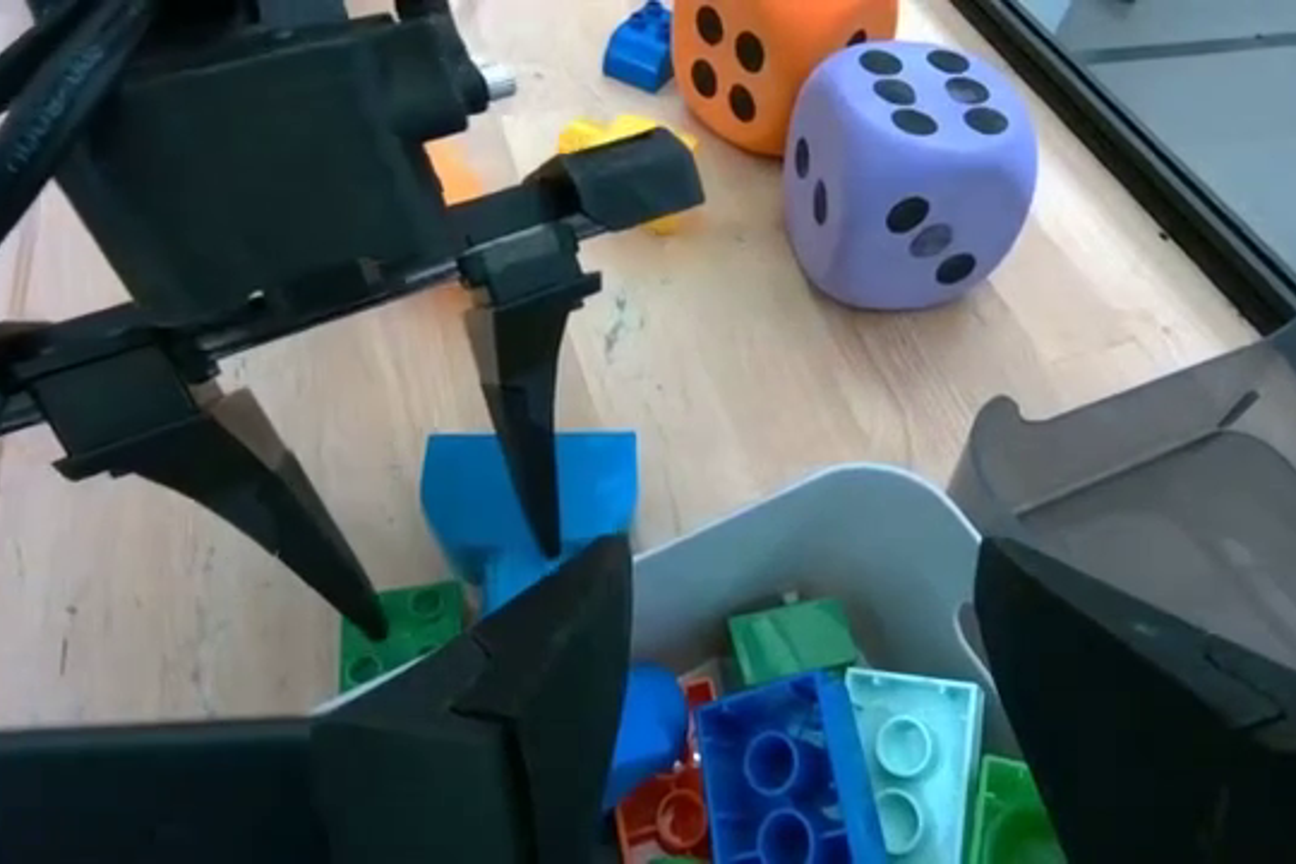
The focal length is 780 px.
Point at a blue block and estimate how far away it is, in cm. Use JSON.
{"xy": [783, 759], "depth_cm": 16.9}
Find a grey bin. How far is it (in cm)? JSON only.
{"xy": [1268, 490], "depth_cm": 29.4}
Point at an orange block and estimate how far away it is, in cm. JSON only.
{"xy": [750, 44], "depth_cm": 33.2}
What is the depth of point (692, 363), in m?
0.299
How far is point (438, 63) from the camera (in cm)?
13.2
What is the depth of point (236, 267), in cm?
13.0
